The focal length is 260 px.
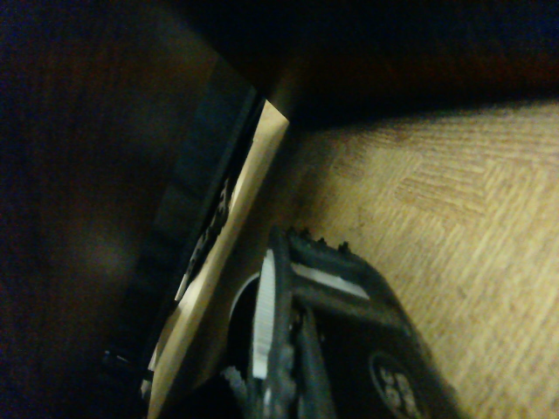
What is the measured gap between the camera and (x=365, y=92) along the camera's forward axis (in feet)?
0.408

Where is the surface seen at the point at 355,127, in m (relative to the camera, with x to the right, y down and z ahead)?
(0.050, -0.030, 0.142)

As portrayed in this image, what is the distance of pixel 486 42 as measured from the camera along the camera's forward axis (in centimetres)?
6.6

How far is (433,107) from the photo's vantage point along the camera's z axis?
9.6cm

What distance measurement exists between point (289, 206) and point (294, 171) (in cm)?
3.1

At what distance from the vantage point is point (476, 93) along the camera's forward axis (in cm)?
8.2

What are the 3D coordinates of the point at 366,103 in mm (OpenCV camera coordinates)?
(52, -40, 133)

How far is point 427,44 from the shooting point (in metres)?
0.079

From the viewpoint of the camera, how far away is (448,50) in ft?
0.248

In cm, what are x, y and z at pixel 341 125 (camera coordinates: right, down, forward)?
(4.7, -3.5, 15.7)

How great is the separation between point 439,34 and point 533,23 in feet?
0.070

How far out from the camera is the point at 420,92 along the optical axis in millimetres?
99

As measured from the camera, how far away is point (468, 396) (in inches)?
2.11

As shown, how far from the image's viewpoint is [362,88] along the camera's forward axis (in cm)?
12.4
